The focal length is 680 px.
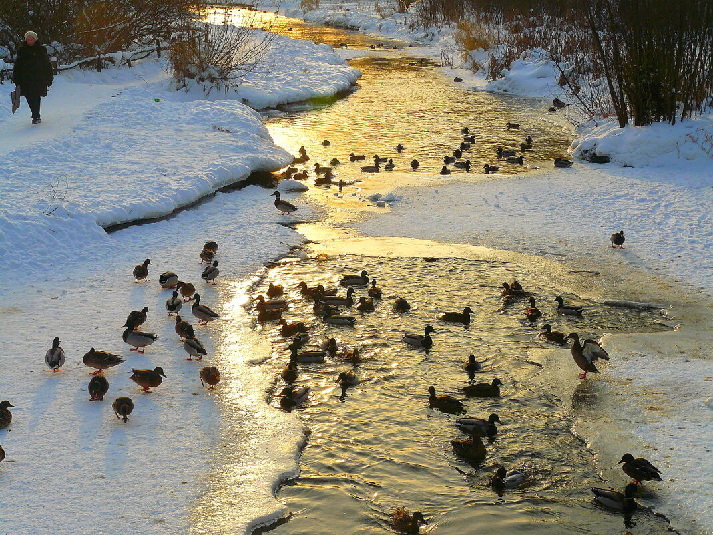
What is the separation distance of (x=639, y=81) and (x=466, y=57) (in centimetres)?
1910

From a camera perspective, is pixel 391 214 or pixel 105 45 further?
pixel 105 45

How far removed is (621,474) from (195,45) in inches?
938

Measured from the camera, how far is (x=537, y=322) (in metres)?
9.70

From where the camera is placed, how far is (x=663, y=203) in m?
14.4

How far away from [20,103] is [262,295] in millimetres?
13773

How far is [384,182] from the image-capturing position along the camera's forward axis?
1669cm

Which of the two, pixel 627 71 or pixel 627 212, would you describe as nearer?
pixel 627 212

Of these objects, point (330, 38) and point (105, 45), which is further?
point (330, 38)

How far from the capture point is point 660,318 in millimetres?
9758

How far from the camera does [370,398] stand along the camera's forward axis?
7828 mm

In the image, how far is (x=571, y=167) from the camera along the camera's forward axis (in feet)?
59.1

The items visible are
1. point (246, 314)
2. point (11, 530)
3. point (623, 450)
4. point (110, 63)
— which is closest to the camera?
point (11, 530)

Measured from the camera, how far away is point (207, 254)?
37.0ft

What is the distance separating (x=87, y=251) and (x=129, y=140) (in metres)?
6.42

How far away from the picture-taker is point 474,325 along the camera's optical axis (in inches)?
378

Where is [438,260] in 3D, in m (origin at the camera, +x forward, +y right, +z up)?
(11.91, 1.43, 0.12)

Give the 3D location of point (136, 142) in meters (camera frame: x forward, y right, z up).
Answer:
(17.16, -5.51, 3.13)

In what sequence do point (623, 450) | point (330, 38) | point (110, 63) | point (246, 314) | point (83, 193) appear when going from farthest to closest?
point (330, 38) → point (110, 63) → point (83, 193) → point (246, 314) → point (623, 450)

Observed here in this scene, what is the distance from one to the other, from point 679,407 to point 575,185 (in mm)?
9432

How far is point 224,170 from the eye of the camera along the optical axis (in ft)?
52.1

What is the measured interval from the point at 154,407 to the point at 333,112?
19659 millimetres

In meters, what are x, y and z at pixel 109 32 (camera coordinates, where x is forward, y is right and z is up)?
(28.83, -10.38, 9.89)
